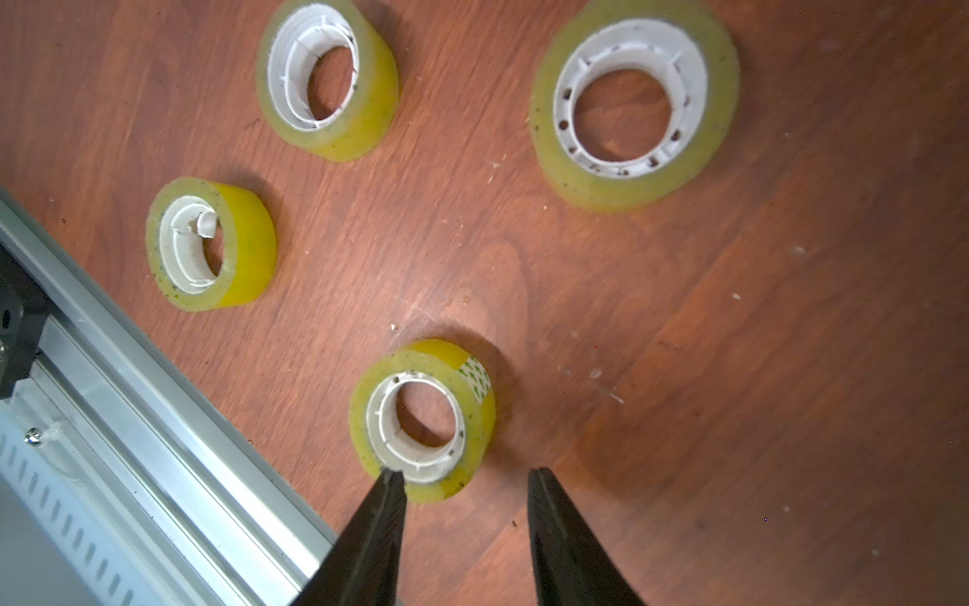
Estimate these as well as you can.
how far do the fingers have to go forward to get to the aluminium rail at (132,367)
(A) 47 millimeters
(B) 114 millimeters
(C) 176 millimeters
(D) 74 millimeters
Answer: (D) 74 millimeters
How far must the arm move sideways so the gripper is aligned with the aluminium rail at (132,367)?
(A) 172 millimeters to the left
(B) 172 millimeters to the right
Answer: (A) 172 millimeters to the left
